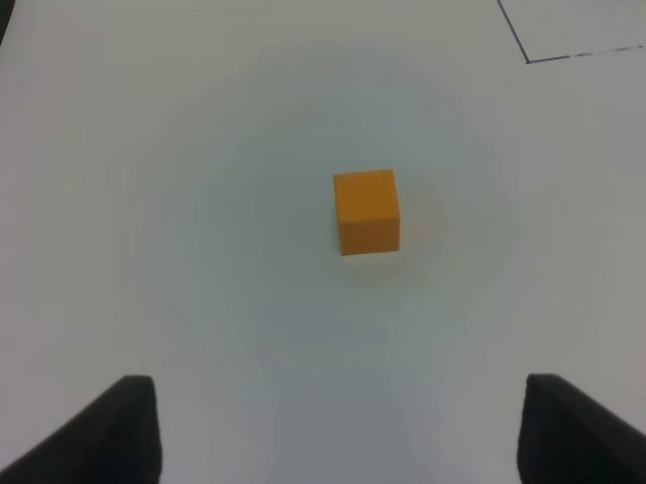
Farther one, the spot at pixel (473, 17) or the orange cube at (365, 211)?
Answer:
The spot at pixel (473, 17) sits farther back.
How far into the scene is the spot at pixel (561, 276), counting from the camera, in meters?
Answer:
0.407 m.
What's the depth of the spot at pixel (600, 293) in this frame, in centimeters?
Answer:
Estimated at 40.0 cm.
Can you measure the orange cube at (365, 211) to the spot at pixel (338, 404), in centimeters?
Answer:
I get 12.0 cm.
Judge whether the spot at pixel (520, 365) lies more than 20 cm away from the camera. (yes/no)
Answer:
Yes
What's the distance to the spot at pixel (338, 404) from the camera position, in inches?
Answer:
14.5 in.
